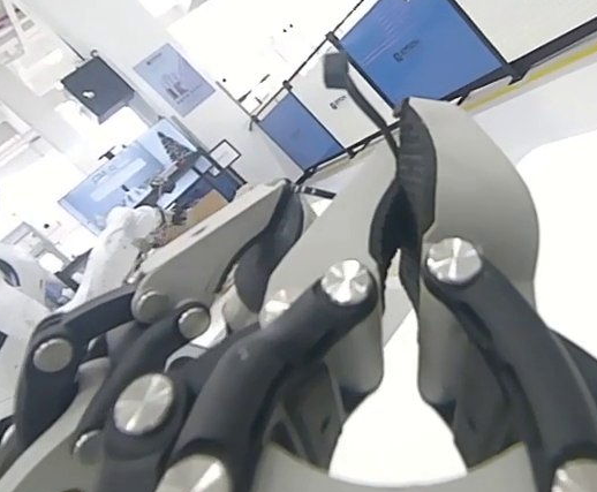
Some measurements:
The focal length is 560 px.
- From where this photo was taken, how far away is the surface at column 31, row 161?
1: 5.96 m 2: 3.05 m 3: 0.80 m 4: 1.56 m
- 1
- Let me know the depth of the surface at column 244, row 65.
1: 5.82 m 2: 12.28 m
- 1
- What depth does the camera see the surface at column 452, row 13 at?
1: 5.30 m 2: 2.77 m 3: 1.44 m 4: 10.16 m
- 2
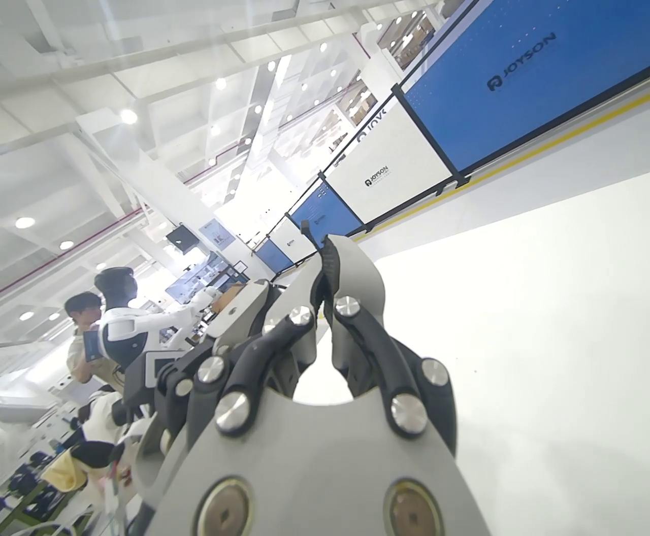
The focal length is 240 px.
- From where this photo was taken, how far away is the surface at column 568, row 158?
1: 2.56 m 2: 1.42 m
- 2
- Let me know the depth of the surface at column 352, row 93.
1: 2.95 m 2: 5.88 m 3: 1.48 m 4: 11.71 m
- 2
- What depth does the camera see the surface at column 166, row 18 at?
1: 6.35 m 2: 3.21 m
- 2
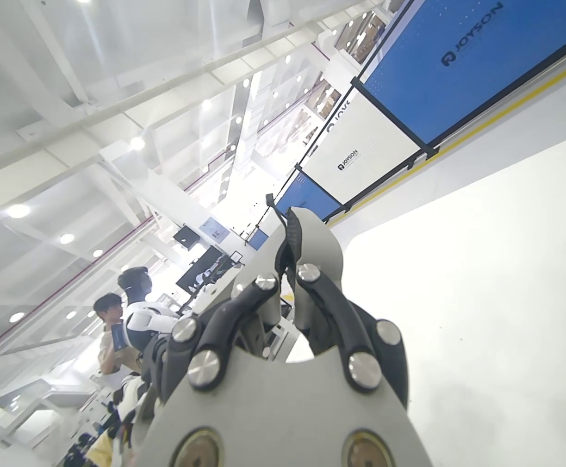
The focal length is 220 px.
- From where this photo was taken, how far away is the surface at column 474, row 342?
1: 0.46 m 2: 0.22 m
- 2
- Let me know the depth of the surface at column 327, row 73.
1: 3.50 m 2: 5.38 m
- 2
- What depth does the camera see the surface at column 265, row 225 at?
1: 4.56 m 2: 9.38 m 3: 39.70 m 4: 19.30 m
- 1
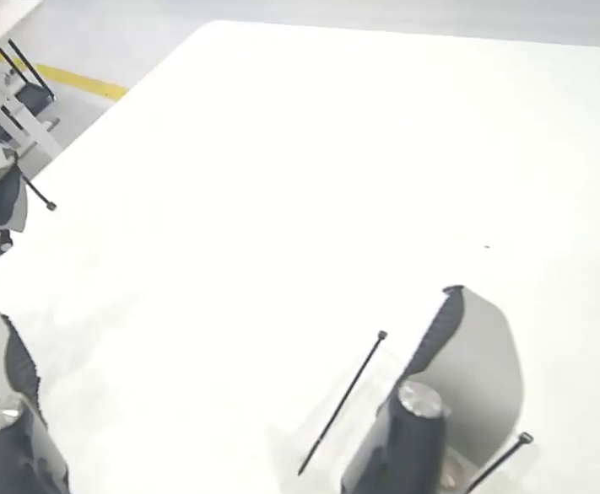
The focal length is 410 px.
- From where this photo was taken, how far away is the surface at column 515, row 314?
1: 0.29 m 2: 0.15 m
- 1
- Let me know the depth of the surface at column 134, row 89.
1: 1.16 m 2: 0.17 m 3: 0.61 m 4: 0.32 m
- 3
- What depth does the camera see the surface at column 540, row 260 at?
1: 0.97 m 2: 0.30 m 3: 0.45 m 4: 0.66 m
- 2
